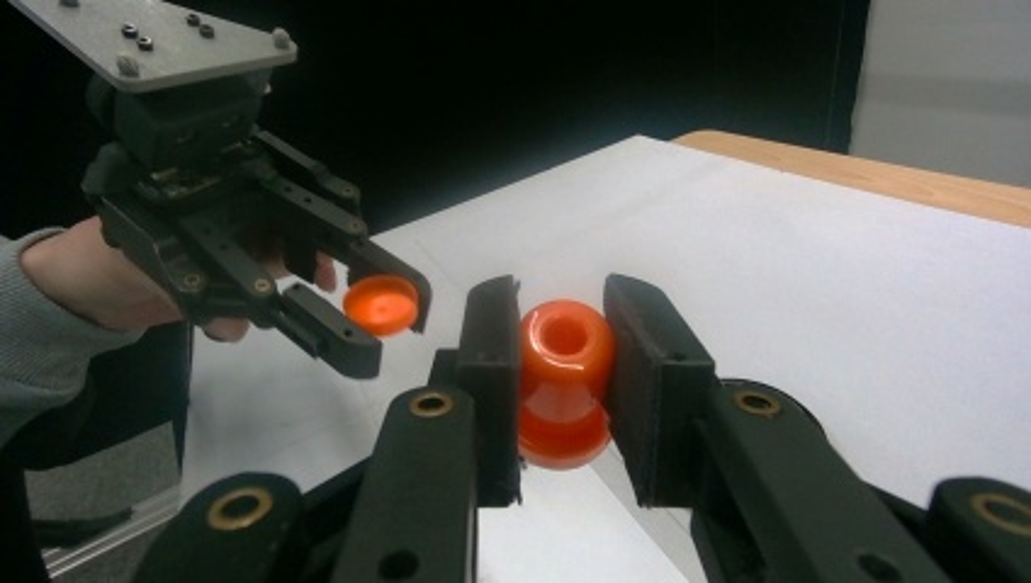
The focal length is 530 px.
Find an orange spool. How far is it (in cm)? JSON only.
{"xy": [567, 334], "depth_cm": 9.6}
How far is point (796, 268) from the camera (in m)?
0.336
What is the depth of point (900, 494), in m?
0.199
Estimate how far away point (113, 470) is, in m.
1.339
